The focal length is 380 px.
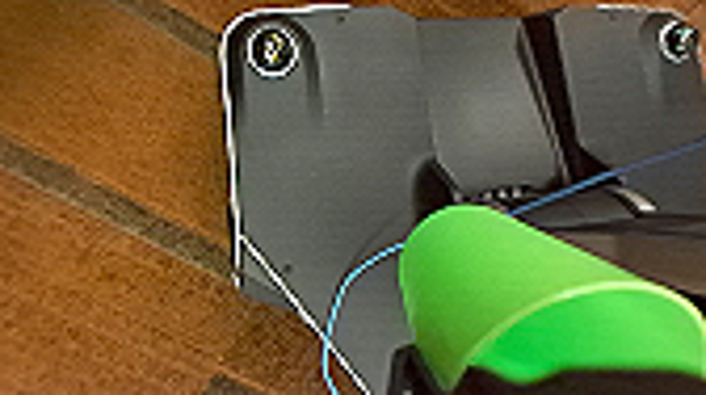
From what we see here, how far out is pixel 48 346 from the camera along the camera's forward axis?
625mm

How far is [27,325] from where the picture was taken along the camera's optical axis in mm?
620

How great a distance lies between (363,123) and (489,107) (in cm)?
17.9

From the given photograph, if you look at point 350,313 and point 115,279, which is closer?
point 350,313

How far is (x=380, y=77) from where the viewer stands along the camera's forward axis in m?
0.437

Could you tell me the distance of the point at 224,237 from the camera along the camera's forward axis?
674 millimetres

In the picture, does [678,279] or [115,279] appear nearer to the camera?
[678,279]

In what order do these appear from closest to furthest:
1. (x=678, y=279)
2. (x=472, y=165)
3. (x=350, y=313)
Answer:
(x=678, y=279) < (x=350, y=313) < (x=472, y=165)

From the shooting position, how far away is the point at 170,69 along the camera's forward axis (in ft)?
2.143

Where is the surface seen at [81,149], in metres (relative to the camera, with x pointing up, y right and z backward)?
(0.080, -0.448, -0.629)

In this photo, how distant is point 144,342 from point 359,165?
0.514m

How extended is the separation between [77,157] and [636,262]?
750mm

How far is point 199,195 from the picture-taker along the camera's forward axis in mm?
663

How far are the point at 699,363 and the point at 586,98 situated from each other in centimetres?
47.4

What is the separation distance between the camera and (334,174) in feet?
1.367

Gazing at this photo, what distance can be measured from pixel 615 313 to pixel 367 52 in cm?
37.8

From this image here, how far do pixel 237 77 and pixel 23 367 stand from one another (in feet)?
2.019

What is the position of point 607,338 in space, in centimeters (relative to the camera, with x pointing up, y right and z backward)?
(-4.6, 8.3, -12.5)

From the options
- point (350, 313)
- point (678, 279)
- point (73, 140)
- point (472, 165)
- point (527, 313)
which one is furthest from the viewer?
point (73, 140)

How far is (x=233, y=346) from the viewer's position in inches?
26.69

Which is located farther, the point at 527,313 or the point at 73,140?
the point at 73,140

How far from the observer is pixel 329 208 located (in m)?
0.411

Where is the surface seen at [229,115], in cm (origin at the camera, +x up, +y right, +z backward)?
(8.8, -13.3, -40.9)
